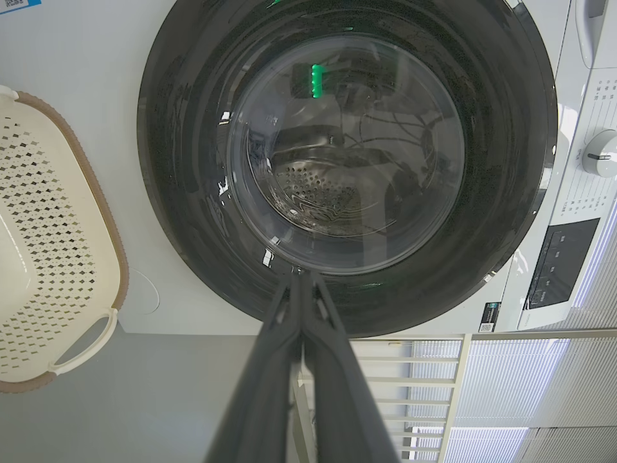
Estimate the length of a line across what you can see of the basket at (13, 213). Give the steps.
Physical size ≈ 29.0 cm
Edges: (13, 91), (13, 391)
Apparent size = 391 - 91 = 300 px
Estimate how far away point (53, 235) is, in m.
0.409
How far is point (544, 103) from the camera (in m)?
0.288
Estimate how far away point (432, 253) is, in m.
0.390
